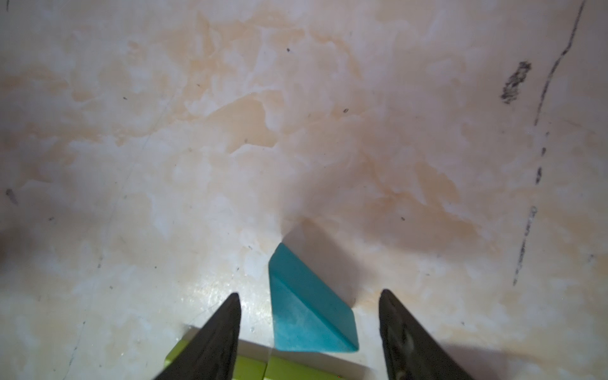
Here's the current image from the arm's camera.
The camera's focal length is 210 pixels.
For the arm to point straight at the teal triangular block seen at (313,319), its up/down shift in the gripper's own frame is 9 mm down.
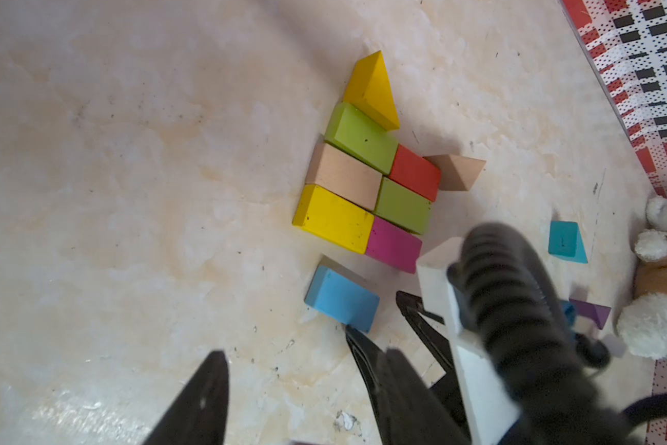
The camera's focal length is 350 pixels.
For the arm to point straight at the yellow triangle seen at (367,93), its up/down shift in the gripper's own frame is 23 mm up.
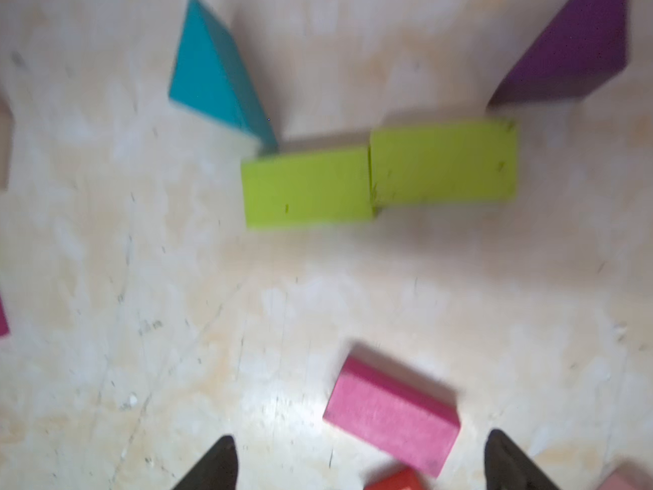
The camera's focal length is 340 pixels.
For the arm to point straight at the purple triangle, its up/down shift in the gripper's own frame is 97 mm up.
